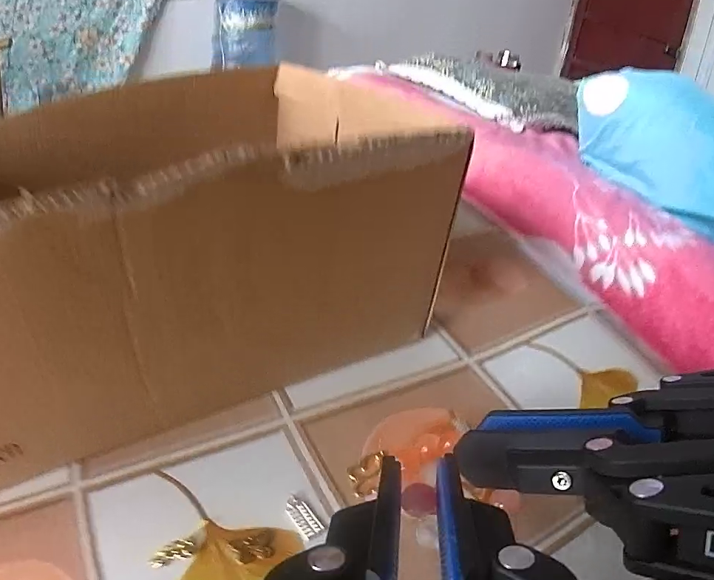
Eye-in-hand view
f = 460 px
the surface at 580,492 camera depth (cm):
9.3
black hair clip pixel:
not in frame
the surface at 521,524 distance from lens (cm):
14.3
